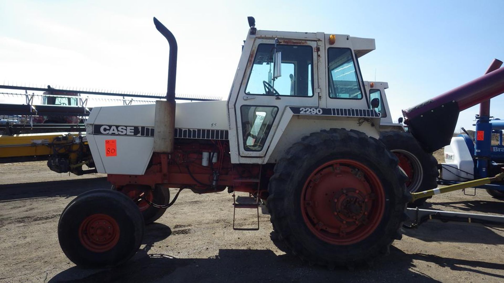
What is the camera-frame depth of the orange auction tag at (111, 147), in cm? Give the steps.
Edges: (110, 139), (110, 156)
Physical size across the view ≈ 22.2 cm
Apparent size = 156 - 139 = 17 px
Focal length ≈ 310 px
Depth = focal length × physical size / apparent size = 310 × 22.2 / 17 = 404.8 cm
